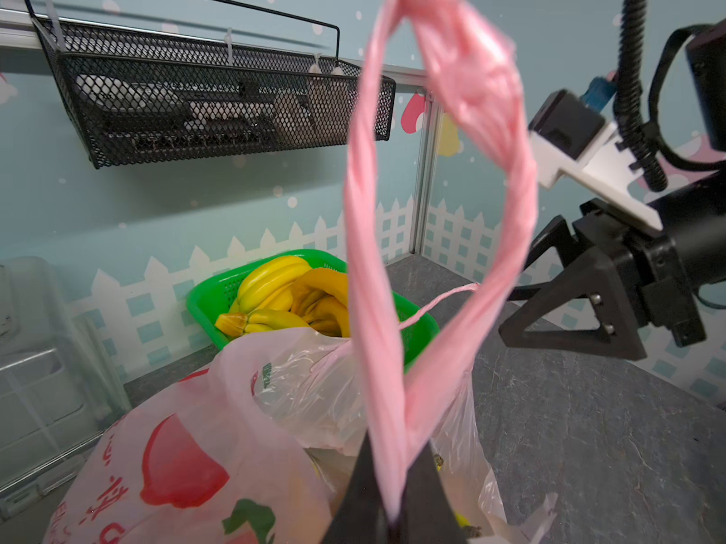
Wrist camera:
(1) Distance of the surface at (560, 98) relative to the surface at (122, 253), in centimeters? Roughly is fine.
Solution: Straight line: 55 centimeters.
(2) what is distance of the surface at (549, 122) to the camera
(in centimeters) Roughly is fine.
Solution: It's roughly 15 centimeters from the lens.
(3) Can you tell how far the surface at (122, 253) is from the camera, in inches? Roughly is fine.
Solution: It's 19 inches away.
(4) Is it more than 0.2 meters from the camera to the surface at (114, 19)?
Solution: yes
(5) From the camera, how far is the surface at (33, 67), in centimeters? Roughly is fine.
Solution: Depth: 36 centimeters.
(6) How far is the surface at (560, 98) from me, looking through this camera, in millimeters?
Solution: 151 millimeters, roughly.
